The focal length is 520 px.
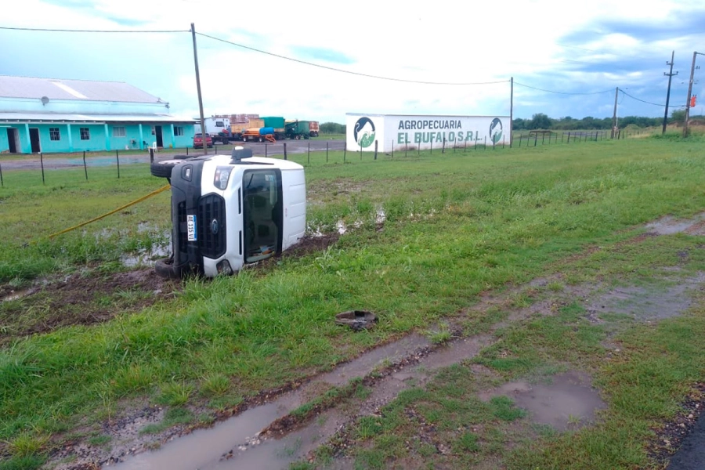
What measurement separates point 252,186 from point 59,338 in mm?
3151

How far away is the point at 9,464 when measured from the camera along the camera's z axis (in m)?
3.36

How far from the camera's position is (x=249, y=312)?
556 cm

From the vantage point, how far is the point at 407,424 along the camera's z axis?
147 inches

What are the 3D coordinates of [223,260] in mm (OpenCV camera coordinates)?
(-1802, 356, 7312)

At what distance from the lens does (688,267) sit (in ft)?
24.9

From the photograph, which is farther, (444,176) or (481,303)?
(444,176)

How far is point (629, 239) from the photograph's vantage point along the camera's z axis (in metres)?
9.38

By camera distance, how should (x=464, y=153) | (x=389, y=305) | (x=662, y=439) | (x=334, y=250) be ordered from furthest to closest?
(x=464, y=153) → (x=334, y=250) → (x=389, y=305) → (x=662, y=439)

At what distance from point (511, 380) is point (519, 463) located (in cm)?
111

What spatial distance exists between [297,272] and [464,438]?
4.24m

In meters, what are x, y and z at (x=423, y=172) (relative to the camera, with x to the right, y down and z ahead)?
(3.20, -2.82, 23.64)

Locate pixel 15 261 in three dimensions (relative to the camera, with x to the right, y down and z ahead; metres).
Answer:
(-5.53, 0.43, 8.58)

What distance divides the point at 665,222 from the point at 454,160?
2072 centimetres

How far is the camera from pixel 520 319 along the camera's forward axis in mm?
5625

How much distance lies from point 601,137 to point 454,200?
59460 millimetres

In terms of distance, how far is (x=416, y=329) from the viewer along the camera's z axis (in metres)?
5.36

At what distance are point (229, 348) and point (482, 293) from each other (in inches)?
126

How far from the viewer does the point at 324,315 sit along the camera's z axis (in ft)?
18.4

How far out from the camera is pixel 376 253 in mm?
8562

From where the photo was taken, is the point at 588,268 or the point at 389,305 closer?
the point at 389,305

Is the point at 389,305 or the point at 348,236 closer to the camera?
the point at 389,305

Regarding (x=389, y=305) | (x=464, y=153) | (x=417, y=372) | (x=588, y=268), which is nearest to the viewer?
(x=417, y=372)
